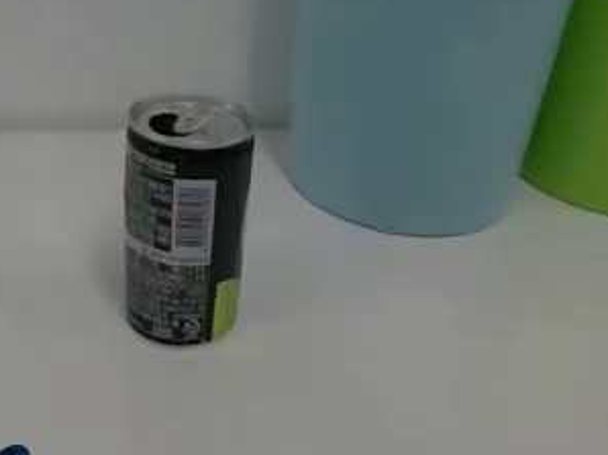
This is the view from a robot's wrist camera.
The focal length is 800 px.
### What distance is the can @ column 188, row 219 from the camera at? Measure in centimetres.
33 centimetres

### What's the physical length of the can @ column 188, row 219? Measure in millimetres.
111 millimetres

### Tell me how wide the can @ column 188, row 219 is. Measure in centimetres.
5 centimetres

